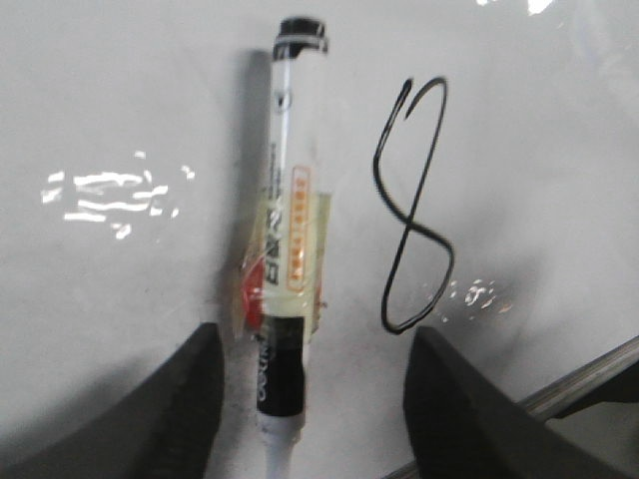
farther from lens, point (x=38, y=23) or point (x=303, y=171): point (x=303, y=171)
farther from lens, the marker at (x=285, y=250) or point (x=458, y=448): the marker at (x=285, y=250)
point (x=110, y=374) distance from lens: 13.2 cm
